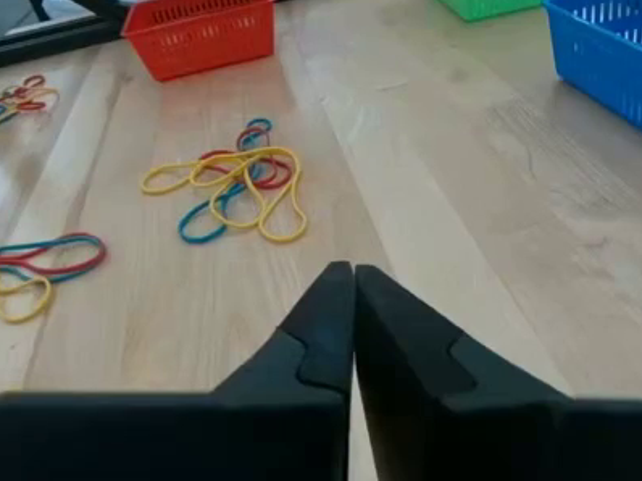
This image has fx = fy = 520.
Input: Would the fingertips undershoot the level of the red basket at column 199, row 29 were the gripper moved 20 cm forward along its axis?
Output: yes
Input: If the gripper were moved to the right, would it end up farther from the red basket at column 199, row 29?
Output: yes
